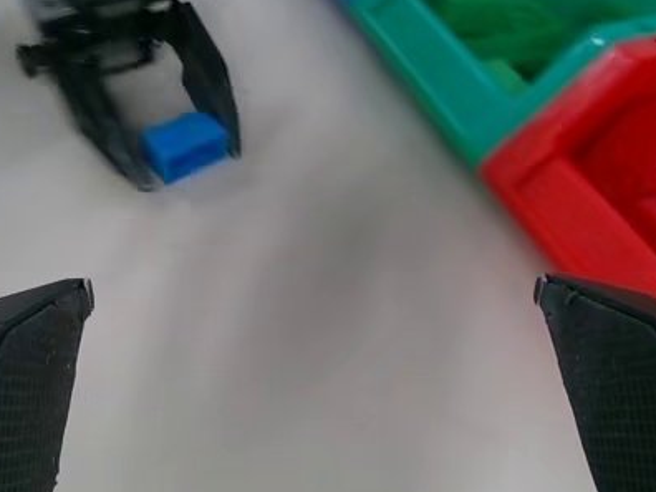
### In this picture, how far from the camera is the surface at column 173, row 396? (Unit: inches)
8.3 in.

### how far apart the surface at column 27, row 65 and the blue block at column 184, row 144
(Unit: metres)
0.088 m.

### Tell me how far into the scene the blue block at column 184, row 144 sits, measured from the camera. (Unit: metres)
0.259 m.

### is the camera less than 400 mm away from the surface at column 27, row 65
Yes.

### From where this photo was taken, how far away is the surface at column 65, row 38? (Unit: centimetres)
26.7 cm.

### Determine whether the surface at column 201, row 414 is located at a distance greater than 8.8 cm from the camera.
Yes.

